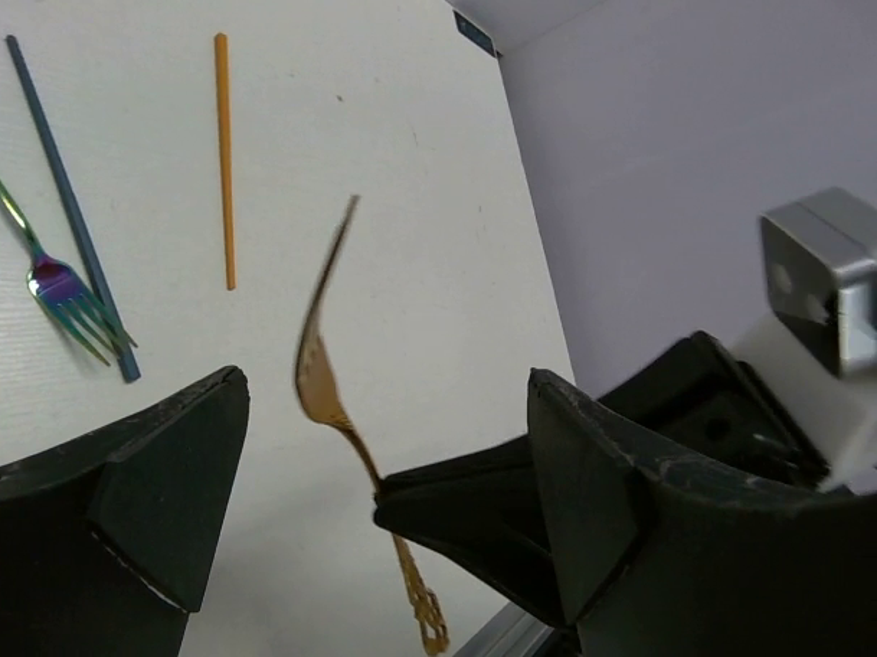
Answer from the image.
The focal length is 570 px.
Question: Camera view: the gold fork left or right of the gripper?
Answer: The gold fork? left.

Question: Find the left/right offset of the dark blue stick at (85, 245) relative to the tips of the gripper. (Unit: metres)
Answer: From here, 0.163m left.

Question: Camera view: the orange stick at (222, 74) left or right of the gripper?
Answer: Left, that's it.

